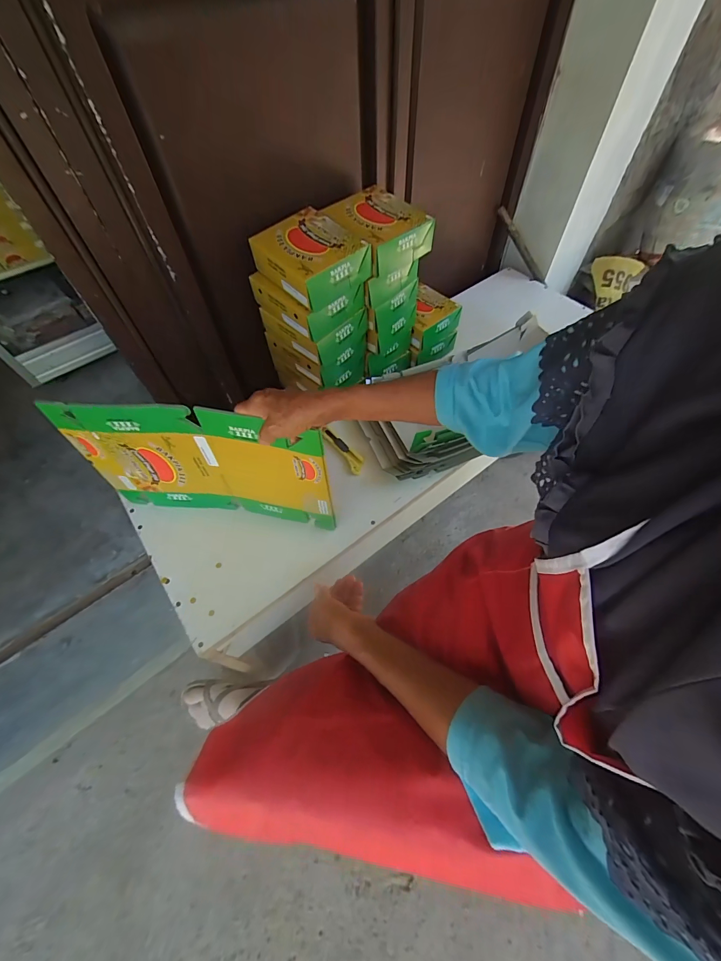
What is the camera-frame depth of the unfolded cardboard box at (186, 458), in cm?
59.0
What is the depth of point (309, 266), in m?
0.58
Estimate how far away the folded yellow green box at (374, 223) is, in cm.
63.7
